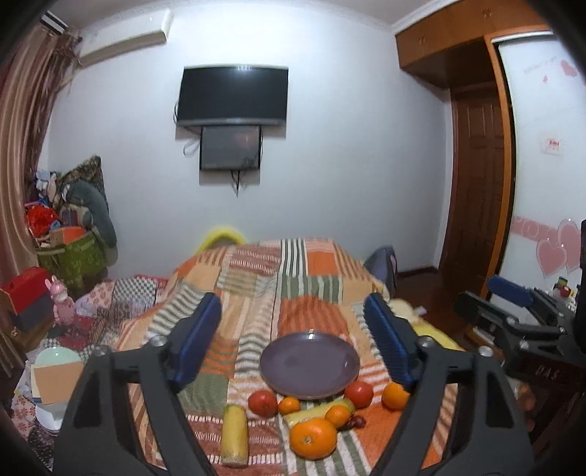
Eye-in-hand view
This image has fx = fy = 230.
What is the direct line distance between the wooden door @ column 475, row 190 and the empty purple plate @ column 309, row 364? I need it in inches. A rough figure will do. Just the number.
83

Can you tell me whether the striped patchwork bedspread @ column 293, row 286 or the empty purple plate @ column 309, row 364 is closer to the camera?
empty purple plate

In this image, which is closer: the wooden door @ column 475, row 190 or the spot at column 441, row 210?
wooden door @ column 475, row 190

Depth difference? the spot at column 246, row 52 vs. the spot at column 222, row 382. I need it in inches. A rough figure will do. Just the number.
34

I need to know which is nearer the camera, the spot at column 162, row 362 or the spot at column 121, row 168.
spot at column 162, row 362

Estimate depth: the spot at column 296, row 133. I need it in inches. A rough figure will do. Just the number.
57

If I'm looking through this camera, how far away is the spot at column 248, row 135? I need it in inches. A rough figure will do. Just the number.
51

